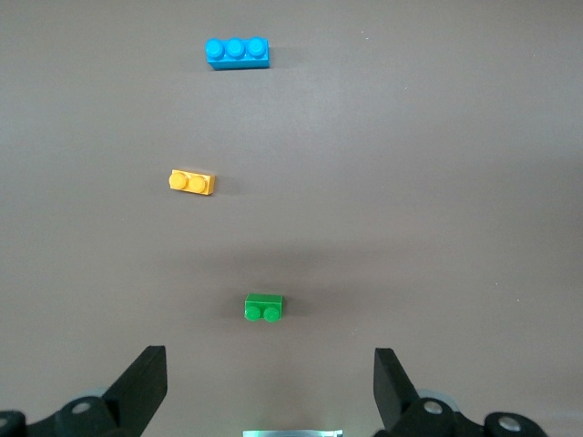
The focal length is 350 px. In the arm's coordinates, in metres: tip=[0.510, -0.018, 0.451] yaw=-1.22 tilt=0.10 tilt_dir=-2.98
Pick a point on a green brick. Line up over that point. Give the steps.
Green brick: pixel (266, 307)
Spot straight below the gripper: (293, 208)
Error right in the image ≈ -0.047 m
Error up in the image ≈ -0.161 m
Image right, in the arm's axes = (cos(yaw), sin(yaw)) = (cos(-1.22), sin(-1.22)) = (0.344, -0.939)
Image up, in the arm's axes = (-sin(yaw), cos(yaw)) = (0.939, 0.344)
Move = error right * image right + error up * image up = -0.047 * (0.344, -0.939) + (-0.161) * (0.939, 0.344) = (-0.167, -0.011) m
Target = tip + move = (0.510, -0.018) + (-0.167, -0.011) = (0.343, -0.029) m
Length of the move = sqrt((-0.167)^2 + (-0.011)^2) = 0.167 m
Lined up already (within 0.02 m)? 0.167 >= 0.02, so no
